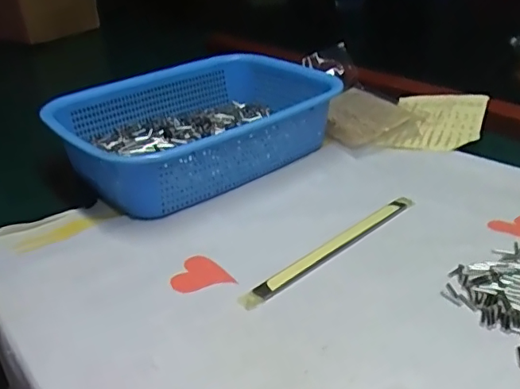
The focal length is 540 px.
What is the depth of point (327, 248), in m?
0.435
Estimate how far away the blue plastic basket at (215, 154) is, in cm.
60.0
